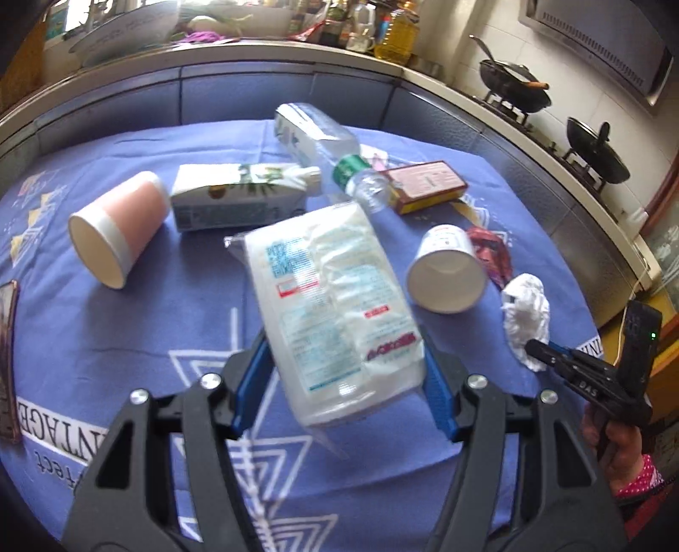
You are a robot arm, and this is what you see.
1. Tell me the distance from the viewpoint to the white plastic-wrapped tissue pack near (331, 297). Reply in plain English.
I'd say 10.6 cm.
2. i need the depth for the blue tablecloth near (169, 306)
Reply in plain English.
Estimated at 16.4 cm.
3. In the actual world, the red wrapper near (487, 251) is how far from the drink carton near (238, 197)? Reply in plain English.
Best guess: 27.1 cm.
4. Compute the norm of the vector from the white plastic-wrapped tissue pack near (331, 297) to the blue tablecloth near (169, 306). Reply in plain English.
approx 14.1 cm
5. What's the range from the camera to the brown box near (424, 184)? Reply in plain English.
That's 30.3 cm.
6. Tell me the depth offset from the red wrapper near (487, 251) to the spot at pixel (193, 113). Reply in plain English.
It's 19.7 cm farther away.
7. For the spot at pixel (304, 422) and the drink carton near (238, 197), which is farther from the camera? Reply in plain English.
The drink carton near (238, 197) is further.
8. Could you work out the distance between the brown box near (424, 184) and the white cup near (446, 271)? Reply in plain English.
~14.9 cm
